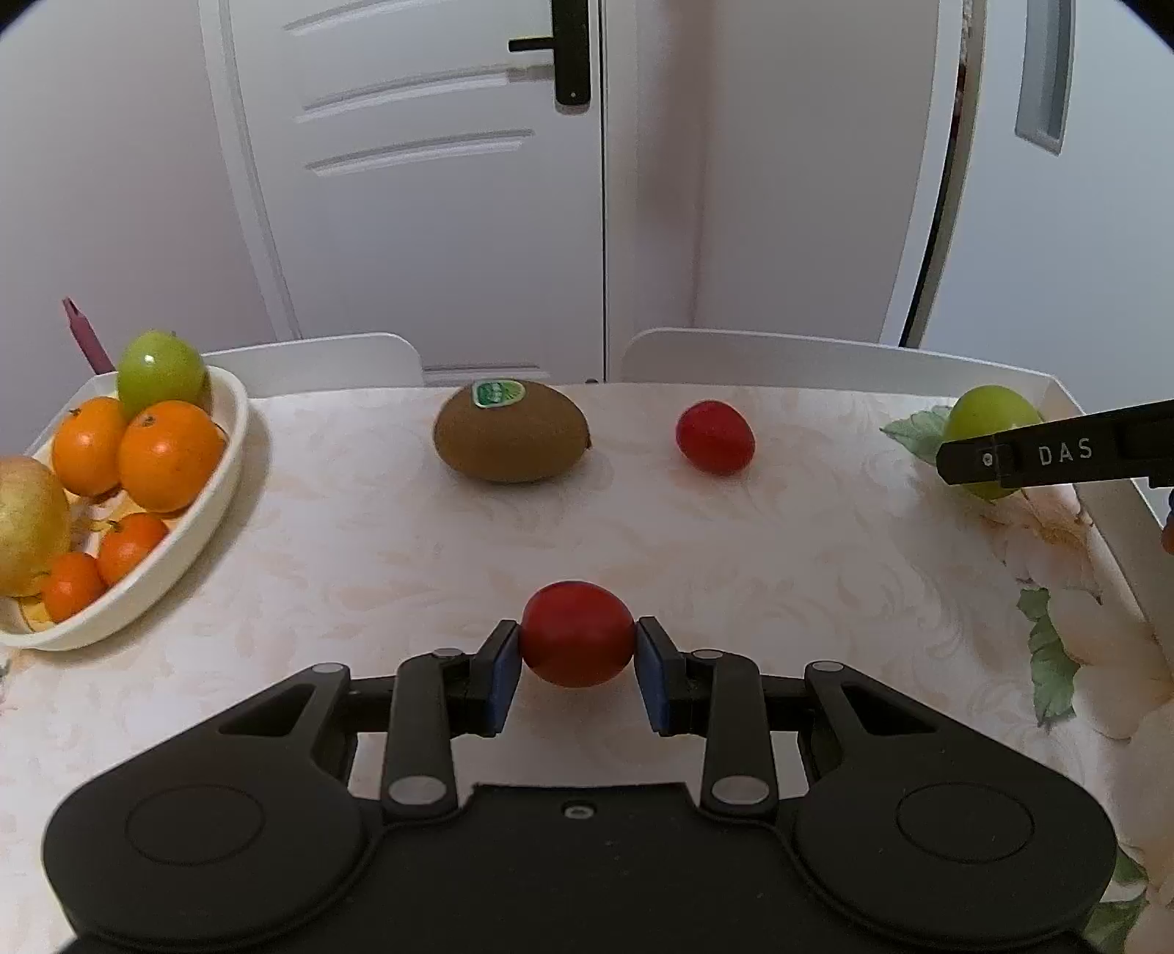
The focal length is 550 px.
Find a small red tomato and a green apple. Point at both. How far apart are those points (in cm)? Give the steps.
Small red tomato: at (578, 632), depth: about 13.2 cm
Green apple: at (160, 373), depth: about 21.0 cm
Gap across the image: about 23.3 cm
Depth gap = 21.0 - 13.2 = 7.8 cm
Straight-line distance = sqrt(gap across the image^2 + depth gap^2) = sqrt(23.3^2 + 7.8^2) = 24.6 cm
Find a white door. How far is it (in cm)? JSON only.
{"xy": [440, 183], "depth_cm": 91.1}
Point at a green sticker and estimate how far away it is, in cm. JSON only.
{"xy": [498, 394], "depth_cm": 21.2}
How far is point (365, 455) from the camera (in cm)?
24.3
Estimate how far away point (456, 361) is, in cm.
122.9
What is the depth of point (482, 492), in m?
0.224
